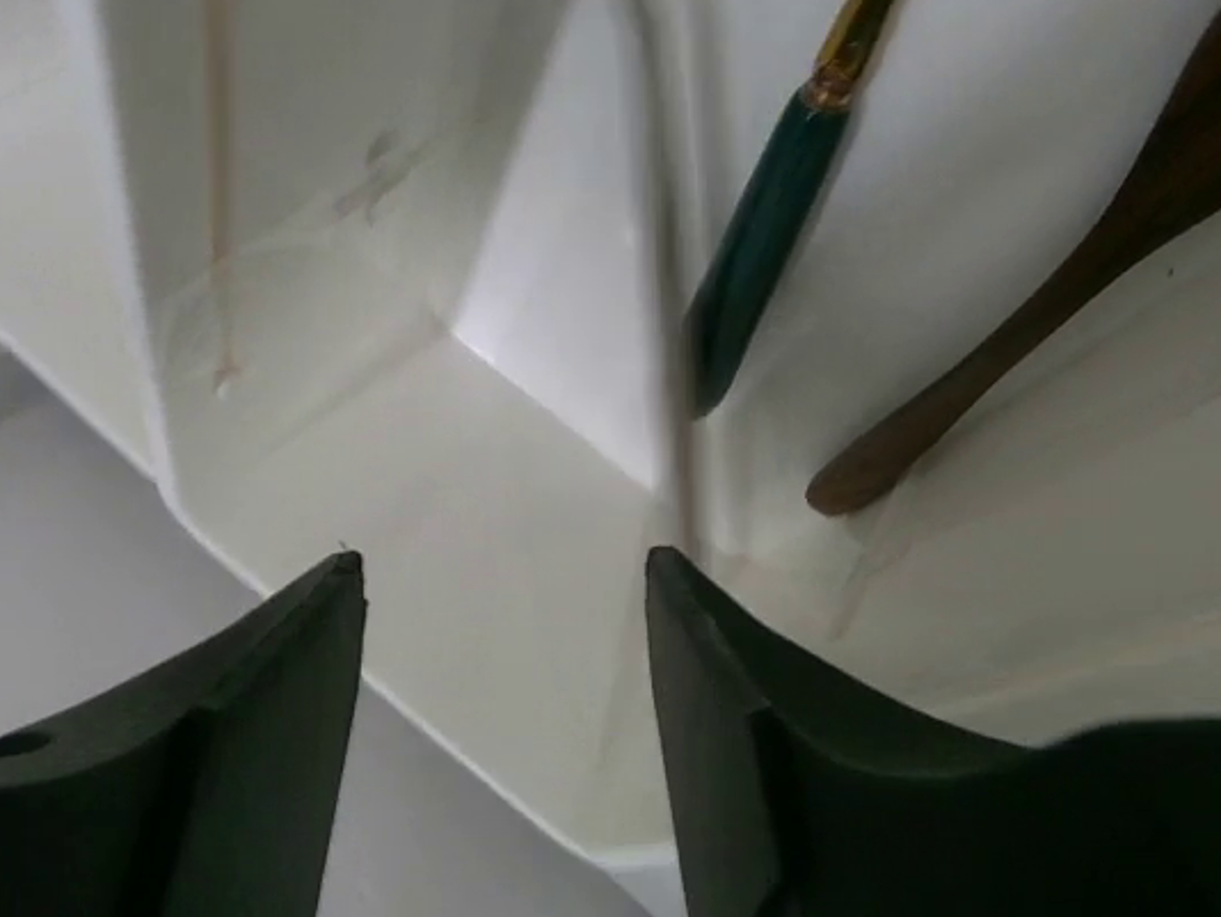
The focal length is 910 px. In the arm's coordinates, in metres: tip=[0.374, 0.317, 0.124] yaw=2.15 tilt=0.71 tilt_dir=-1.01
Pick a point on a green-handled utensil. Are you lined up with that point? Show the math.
Green-handled utensil: pixel (762, 238)
Where the gripper would land if it went straight down: (736, 341)
Gap right in the image ≈ 0.001 m
Gap up in the image ≈ 0.027 m
Image right, in the arm's axes = (cos(yaw), sin(yaw)) = (cos(2.15), sin(2.15)) = (-0.547, 0.837)
Image up, in the arm's axes = (-sin(yaw), cos(yaw)) = (-0.837, -0.547)
Move = gap right * image right + gap up * image up = 0.001 * (-0.547, 0.837) + 0.027 * (-0.837, -0.547) = (-0.023, -0.014) m
Goal = tip + move = (0.374, 0.317) + (-0.023, -0.014) = (0.351, 0.303) m
Distance to move = sqrt((-0.023)^2 + (-0.014)^2) = 0.027 m
Lined up (within 0.02 m)? 0.027 >= 0.02, so no
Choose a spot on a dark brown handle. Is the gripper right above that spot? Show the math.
Dark brown handle: pixel (1036, 330)
Where the gripper would land if it went straight down: (736, 341)
Gap right in the image ≈ 0.048 m
Gap up in the image ≈ 0.022 m
Image right, in the arm's axes = (cos(yaw), sin(yaw)) = (cos(2.15), sin(2.15)) = (-0.547, 0.837)
Image up, in the arm's axes = (-sin(yaw), cos(yaw)) = (-0.837, -0.547)
Move = gap right * image right + gap up * image up = 0.048 * (-0.547, 0.837) + 0.022 * (-0.837, -0.547) = (-0.045, 0.028) m
Goal = tip + move = (0.374, 0.317) + (-0.045, 0.028) = (0.329, 0.345) m
Distance to move = sqrt((-0.045)^2 + 0.028^2) = 0.053 m
Lined up (within 0.02 m)? 0.053 >= 0.02, so no
